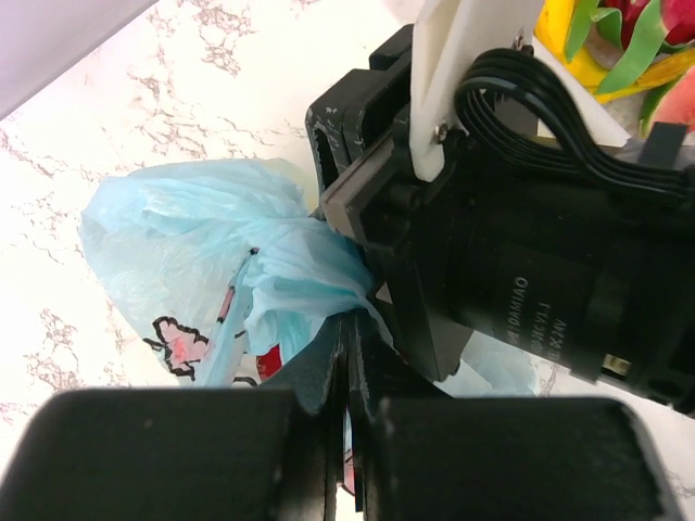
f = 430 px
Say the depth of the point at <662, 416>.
33.8 centimetres.

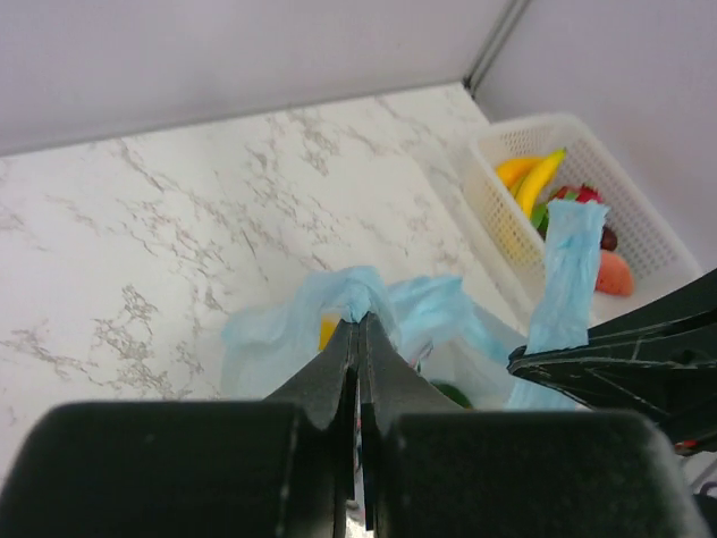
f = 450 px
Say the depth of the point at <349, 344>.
11.7 centimetres.

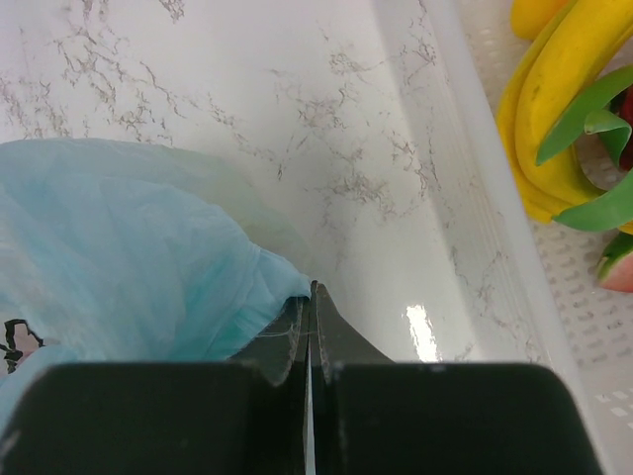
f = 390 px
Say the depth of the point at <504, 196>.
17.9 centimetres.

